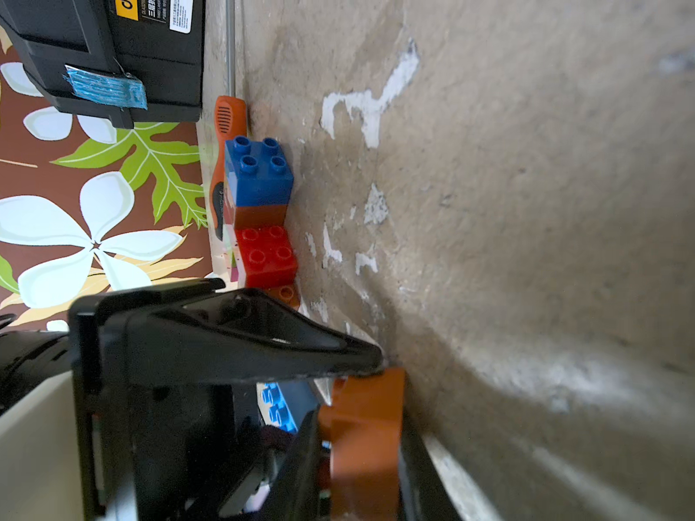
the camera and point (177, 126) more than 1000 mm apart? True or false?
false
the camera and point (179, 387) more than 200 mm apart? True or false?
false
the camera and point (281, 494) more than 39 mm apart? True or false?
true
the camera and point (196, 428) more than 200 mm apart? True or false?
false
the camera and point (173, 95) more than 800 mm apart? True or false?
false
